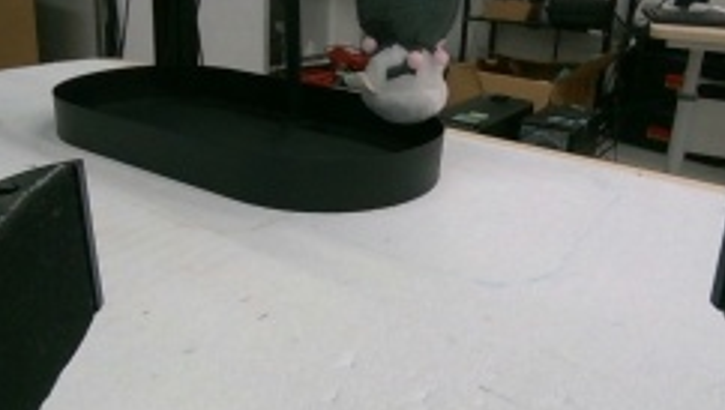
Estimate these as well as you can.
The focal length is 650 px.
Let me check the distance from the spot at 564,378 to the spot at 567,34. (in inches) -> About 121.0 in
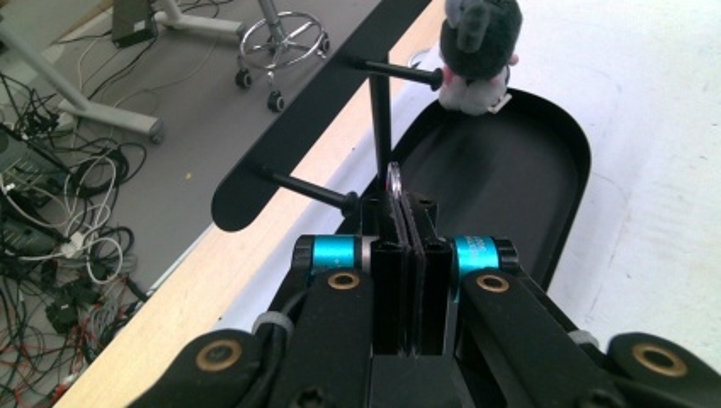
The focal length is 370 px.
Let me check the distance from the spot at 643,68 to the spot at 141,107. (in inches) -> About 65.6 in
